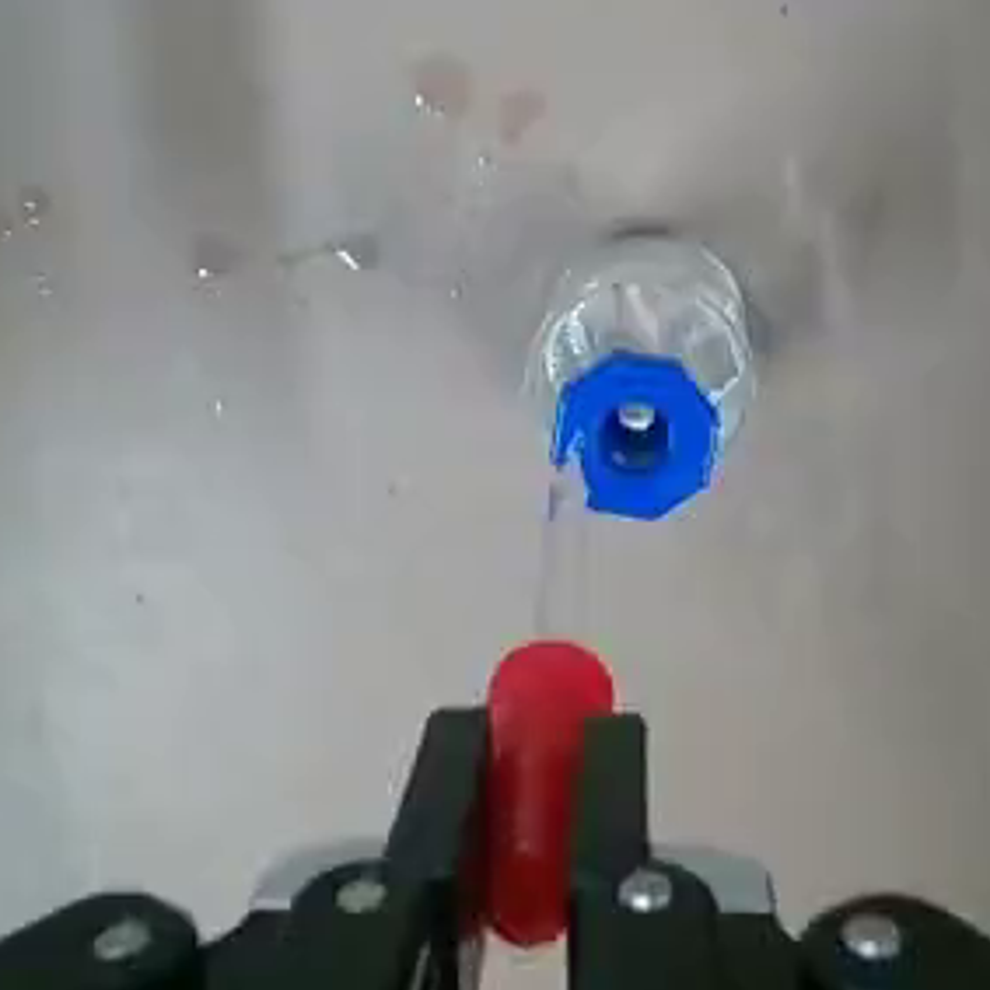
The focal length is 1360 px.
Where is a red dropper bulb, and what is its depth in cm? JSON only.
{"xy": [543, 725], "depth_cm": 15.1}
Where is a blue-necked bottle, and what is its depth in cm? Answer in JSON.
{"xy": [638, 428], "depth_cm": 30.1}
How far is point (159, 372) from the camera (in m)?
0.407
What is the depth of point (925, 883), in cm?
42.5
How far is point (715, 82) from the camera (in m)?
0.377
